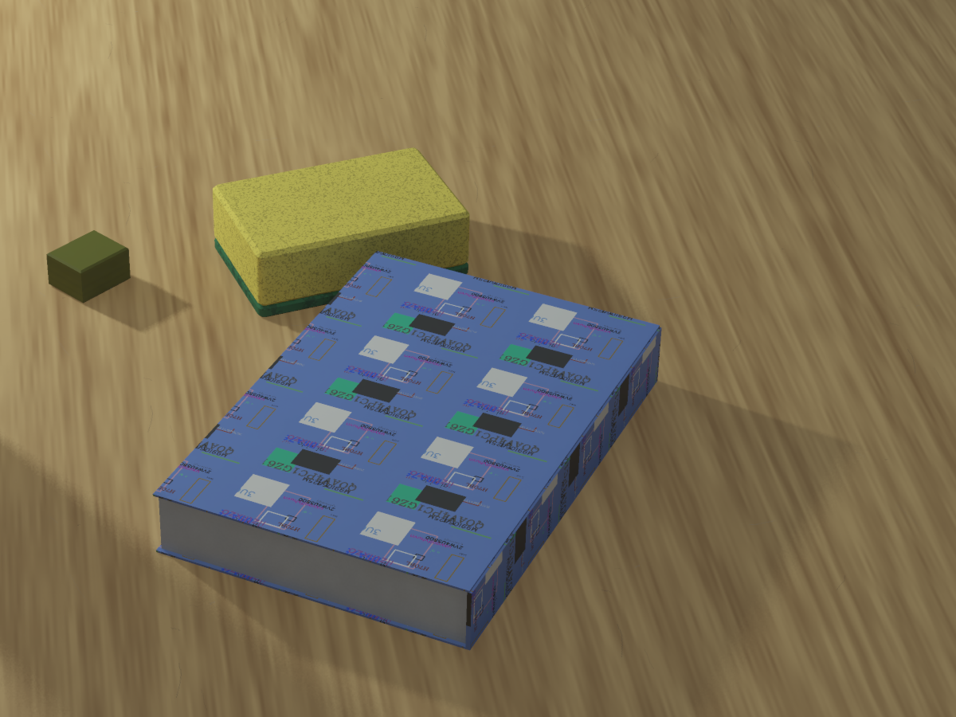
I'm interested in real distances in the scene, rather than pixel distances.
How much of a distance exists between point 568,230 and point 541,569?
0.27 metres

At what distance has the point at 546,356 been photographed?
1.19 meters

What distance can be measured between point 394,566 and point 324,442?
90mm

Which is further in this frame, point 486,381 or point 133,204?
point 133,204

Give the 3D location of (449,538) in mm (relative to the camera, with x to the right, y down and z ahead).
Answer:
(-12, 74, 1074)

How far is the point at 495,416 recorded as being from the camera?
1.15 m

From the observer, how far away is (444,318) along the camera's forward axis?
3.965 ft

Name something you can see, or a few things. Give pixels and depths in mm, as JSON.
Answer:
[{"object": "block", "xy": [88, 266], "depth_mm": 1260}, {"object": "book", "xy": [412, 447], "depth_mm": 1125}]

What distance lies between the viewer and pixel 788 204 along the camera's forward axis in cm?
136.1

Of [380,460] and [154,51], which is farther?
[154,51]

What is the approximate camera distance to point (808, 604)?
1093 millimetres

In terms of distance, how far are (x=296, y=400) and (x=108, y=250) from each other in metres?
0.17

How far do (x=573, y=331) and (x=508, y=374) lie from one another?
47 millimetres

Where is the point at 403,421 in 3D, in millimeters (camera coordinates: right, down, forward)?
(-32, 28, 1140)

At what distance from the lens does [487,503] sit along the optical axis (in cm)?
109.4

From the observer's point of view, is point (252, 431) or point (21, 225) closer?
point (252, 431)

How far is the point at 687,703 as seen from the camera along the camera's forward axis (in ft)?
3.41

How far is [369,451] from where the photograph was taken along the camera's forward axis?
112.2 centimetres
